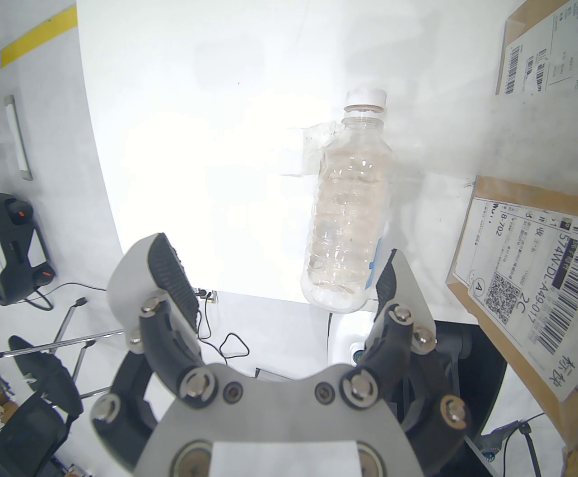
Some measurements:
quick check: the spot at pixel (143, 190) or the spot at pixel (368, 139) closer to cam? -> I'd say the spot at pixel (368, 139).
What's the camera-distance offset of the spot at pixel (203, 279) beyond the spot at pixel (332, 288)? In mm, please. Roughly is fine. -> My estimate is 106 millimeters.
ok so the spot at pixel (441, 295) and the spot at pixel (342, 221), which one is further away from the camera in this shot -> The spot at pixel (441, 295) is the farther one.
